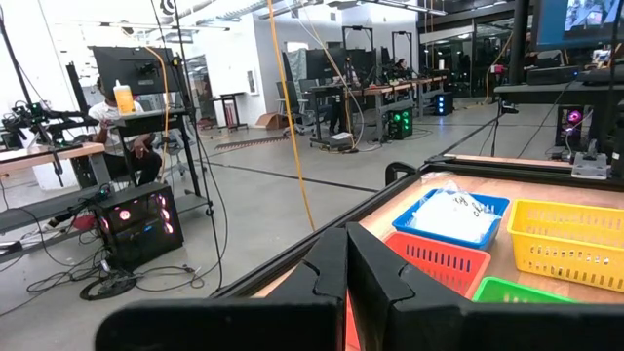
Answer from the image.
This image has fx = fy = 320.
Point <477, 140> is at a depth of 3.7 m.
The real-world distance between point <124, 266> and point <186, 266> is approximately 0.5 m.
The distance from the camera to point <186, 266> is 2.1 m.
